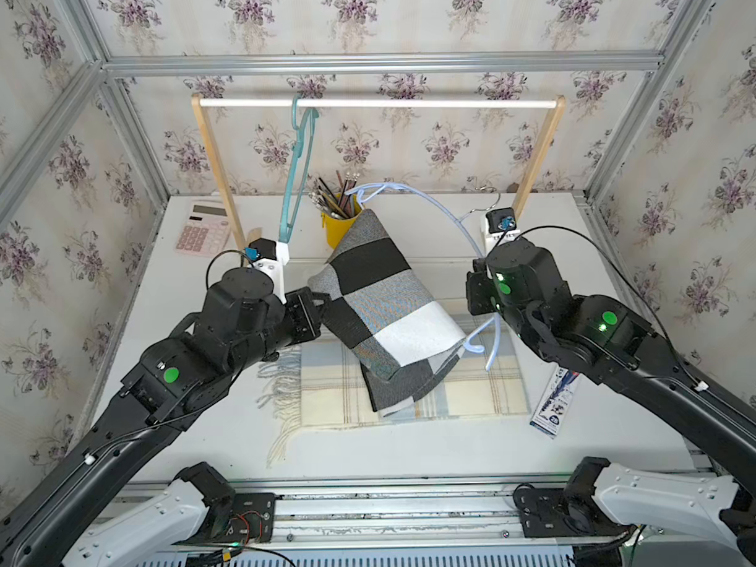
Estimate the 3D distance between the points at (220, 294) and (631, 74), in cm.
101.9
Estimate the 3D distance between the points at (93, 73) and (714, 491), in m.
1.19
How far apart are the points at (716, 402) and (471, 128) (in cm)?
82.9
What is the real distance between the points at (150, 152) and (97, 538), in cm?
87.4
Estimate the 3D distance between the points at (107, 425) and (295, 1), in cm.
81.0
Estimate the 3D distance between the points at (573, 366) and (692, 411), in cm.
10.5
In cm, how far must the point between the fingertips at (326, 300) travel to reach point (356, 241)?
12.3
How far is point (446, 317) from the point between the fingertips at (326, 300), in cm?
18.3
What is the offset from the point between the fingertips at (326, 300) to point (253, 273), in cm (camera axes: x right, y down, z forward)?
-6.9, -5.4, -16.7
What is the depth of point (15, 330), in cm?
77.8
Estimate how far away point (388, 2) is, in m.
0.91
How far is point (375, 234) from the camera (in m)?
0.77
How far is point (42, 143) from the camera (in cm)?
76.7
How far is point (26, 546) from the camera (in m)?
0.38
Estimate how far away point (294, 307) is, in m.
0.58
